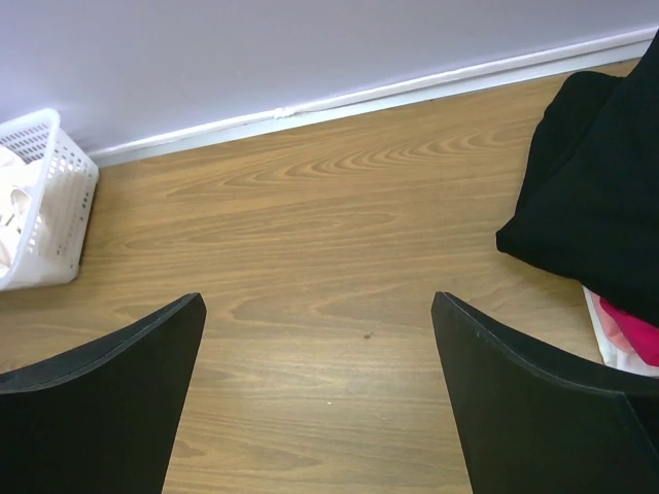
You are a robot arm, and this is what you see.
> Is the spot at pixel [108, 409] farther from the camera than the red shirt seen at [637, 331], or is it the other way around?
Farther: the red shirt seen at [637, 331]
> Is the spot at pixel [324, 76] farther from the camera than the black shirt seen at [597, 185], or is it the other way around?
Farther: the spot at pixel [324, 76]
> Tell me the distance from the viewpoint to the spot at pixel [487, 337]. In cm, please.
Close to 9.9 cm.
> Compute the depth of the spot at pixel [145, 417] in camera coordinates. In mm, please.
About 103 mm.
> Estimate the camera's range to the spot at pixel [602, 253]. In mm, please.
Roughly 267 mm from the viewpoint.
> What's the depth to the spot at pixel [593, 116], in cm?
Approximately 32.4 cm.
